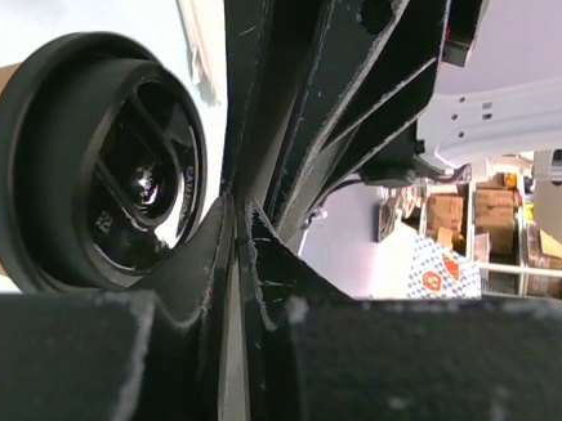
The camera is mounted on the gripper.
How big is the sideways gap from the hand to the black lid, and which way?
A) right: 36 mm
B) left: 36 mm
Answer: B
